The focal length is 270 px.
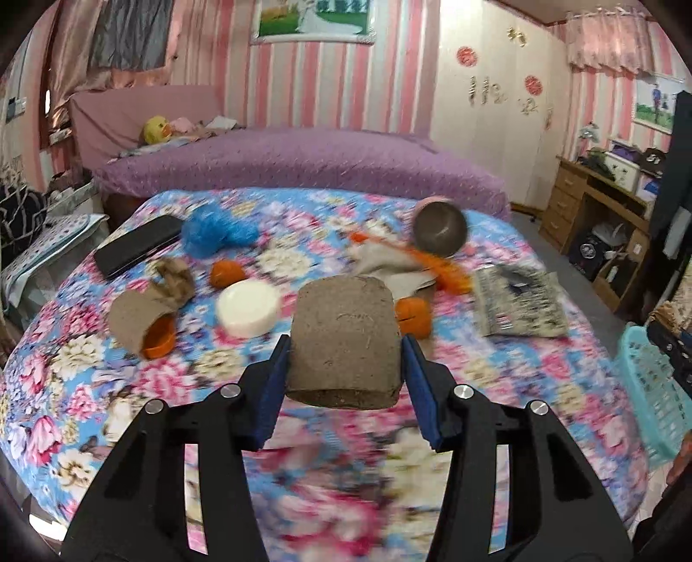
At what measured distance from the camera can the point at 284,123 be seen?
2525mm

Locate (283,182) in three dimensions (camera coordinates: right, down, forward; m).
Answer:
(-0.235, -0.353, 0.952)

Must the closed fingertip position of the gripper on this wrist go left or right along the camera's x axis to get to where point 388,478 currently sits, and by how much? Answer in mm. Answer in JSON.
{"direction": "right", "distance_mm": 24}

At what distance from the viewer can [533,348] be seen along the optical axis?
0.673 feet

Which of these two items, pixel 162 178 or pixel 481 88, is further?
pixel 481 88

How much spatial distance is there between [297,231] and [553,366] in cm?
34.3

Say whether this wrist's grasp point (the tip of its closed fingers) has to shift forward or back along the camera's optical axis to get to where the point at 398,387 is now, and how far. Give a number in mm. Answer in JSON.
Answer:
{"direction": "back", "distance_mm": 24}

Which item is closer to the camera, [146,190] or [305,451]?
[305,451]

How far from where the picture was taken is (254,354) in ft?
0.628

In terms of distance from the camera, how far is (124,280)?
23.5cm

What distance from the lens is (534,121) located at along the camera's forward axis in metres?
1.798

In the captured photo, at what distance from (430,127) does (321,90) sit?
123.2cm

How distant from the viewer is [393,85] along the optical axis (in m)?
2.265

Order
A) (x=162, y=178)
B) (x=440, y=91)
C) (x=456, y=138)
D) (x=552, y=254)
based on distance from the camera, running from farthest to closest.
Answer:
1. (x=456, y=138)
2. (x=440, y=91)
3. (x=552, y=254)
4. (x=162, y=178)

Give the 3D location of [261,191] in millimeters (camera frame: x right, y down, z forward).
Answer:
(-154, -152, 452)

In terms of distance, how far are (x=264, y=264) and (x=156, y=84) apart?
236.1 centimetres

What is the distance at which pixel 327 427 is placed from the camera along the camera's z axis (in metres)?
0.149

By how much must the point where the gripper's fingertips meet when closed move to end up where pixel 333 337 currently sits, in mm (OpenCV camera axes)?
(-5, -9, -23)

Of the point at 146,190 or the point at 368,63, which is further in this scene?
the point at 368,63

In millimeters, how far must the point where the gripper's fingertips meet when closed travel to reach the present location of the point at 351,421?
63

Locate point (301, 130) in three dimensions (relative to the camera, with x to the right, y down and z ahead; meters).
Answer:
(-0.351, -1.144, 1.873)

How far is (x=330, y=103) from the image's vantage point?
2.402 meters

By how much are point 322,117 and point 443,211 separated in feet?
8.949

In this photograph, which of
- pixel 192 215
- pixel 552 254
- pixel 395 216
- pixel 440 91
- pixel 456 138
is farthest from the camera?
pixel 456 138

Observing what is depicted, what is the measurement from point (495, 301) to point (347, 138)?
4.802 feet

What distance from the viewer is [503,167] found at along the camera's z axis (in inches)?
83.39

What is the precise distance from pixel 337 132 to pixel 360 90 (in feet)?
3.236
